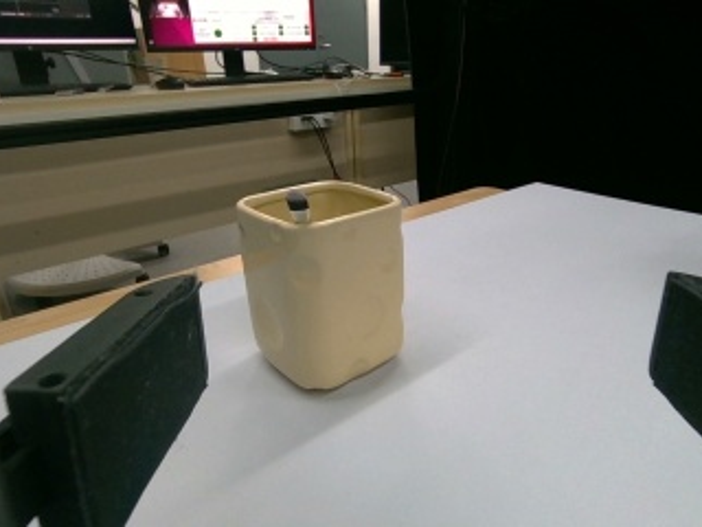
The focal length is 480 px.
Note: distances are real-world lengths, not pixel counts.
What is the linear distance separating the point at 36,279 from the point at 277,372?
1806 mm

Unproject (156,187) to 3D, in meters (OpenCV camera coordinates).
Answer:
(-0.576, -0.225, 1.445)

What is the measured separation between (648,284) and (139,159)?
1.35 m

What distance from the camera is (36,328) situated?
1.404 feet

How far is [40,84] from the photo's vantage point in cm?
161.2

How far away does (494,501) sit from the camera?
0.703 ft

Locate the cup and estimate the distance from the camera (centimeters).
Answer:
(323, 286), 26.2 centimeters

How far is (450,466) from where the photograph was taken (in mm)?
235

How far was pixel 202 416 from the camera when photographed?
0.28m

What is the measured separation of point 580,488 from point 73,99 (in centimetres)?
139.6

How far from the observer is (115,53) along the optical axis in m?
1.75

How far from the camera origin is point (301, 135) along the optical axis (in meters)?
1.66

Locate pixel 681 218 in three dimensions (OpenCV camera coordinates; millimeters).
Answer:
(400, -54, 552)

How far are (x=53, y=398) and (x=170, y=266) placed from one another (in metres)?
2.19

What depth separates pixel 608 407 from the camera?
266 mm

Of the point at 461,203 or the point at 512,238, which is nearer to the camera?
the point at 512,238

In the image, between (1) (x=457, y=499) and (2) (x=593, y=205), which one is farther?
(2) (x=593, y=205)

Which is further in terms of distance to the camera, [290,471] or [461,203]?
[461,203]
